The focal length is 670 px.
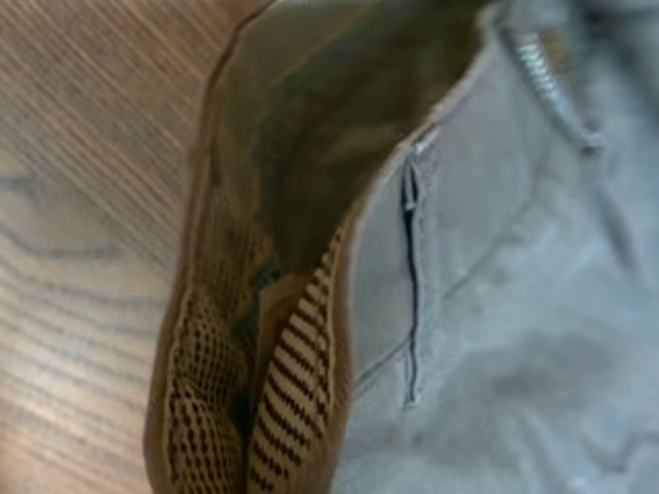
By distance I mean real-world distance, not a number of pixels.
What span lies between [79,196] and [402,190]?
0.116 metres

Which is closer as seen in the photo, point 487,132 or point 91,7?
point 91,7

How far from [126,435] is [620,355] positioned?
217 mm

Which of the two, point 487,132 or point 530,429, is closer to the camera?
point 487,132

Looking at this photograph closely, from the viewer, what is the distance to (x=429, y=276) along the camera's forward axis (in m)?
0.266

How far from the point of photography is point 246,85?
22.3 cm

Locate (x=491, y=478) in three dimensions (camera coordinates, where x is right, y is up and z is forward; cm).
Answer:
(7.2, -10.5, 31.4)

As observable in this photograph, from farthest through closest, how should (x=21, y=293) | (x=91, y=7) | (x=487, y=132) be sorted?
1. (x=487, y=132)
2. (x=21, y=293)
3. (x=91, y=7)

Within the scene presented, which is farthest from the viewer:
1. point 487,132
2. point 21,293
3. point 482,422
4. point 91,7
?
point 482,422

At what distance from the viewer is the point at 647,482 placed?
1.119 ft

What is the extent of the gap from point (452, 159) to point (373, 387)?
0.095 meters

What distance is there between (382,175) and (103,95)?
0.100 meters

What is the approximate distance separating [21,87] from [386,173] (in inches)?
5.04

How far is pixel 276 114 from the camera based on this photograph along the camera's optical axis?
22.8cm

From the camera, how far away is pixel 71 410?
25.5cm

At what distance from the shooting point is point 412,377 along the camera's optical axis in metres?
0.279

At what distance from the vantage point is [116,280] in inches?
9.46

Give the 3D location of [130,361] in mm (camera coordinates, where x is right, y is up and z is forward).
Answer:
(-77, -44, 254)

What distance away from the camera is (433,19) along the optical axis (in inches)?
9.17

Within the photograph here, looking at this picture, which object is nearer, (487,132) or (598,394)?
(487,132)

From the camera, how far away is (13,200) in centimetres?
21.9

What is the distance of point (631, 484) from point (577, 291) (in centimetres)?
11.4

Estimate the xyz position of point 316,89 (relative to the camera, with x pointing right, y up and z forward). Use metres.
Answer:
(-0.005, 0.054, 0.229)
